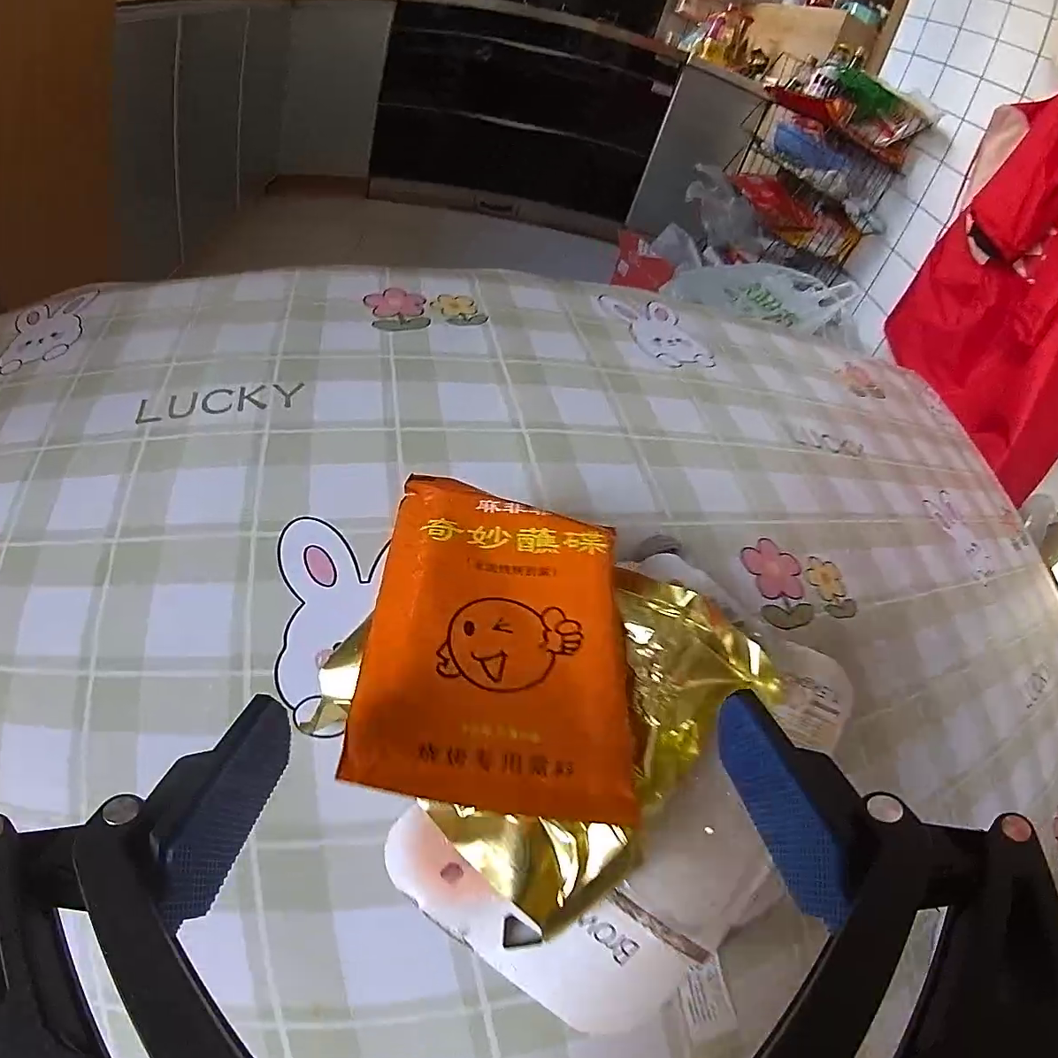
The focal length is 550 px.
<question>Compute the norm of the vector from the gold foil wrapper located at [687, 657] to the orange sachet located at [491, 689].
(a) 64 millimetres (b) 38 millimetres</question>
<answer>a</answer>
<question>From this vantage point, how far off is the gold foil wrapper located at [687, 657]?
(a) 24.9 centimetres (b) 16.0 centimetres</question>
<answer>b</answer>
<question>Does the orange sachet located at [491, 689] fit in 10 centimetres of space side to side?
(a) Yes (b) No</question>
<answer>a</answer>
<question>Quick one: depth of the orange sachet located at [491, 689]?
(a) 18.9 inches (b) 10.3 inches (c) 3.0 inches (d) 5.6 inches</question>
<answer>d</answer>
